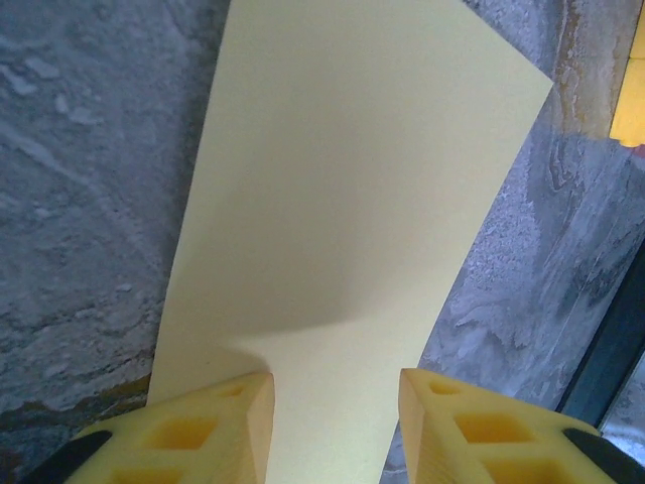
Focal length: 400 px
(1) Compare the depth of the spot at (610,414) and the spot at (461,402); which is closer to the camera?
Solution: I'd say the spot at (461,402).
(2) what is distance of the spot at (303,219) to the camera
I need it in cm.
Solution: Roughly 8.1 centimeters from the viewpoint.
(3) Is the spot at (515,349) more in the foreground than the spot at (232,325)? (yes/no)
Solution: No.
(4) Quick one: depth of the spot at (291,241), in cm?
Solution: I'd say 8.1 centimeters.
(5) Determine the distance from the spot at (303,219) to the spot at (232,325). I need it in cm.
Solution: Somewhere around 2.6 centimeters.
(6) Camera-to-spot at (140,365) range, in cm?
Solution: 6.8 centimeters, roughly.
